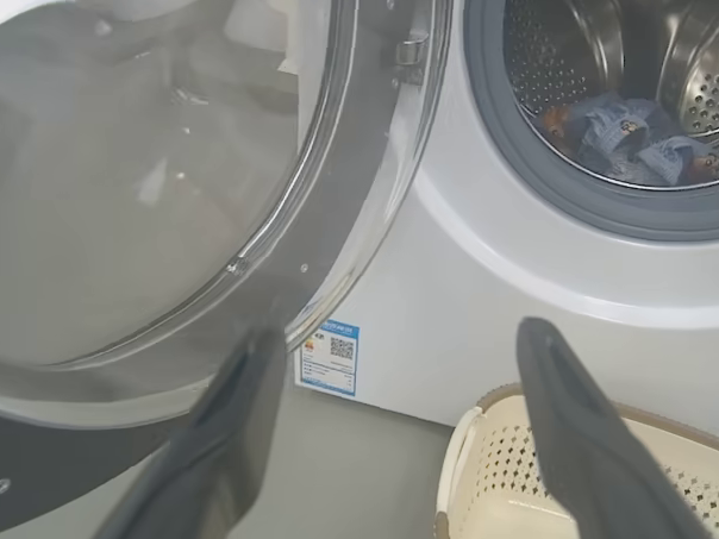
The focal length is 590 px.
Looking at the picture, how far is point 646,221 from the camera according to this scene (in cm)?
45.2

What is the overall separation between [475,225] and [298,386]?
316 millimetres

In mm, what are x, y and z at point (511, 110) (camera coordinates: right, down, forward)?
(118, -124, 437)

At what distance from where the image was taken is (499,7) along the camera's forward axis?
1.308 feet

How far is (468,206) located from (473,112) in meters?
0.08

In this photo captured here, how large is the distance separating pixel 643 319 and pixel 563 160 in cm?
15.9

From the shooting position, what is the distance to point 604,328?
0.50 meters

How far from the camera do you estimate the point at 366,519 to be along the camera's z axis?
1.875 ft

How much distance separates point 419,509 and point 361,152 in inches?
15.80

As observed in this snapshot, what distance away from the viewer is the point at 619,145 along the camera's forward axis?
1.620 ft

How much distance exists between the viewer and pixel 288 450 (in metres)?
0.63

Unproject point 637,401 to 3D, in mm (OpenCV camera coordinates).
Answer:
(261, 125, 531)

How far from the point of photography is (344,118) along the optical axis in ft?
1.06

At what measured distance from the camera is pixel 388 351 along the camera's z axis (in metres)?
0.60

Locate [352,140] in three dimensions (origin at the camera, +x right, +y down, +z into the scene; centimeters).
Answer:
(-0.3, -7.2, 32.3)

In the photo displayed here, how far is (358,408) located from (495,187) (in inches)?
12.83

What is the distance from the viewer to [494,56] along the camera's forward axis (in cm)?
41.9

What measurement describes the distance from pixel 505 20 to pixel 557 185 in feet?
0.45
